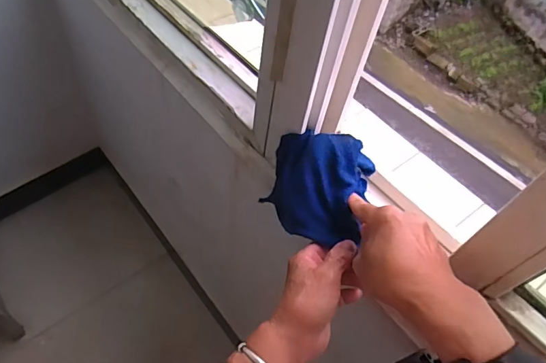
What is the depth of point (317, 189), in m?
0.427
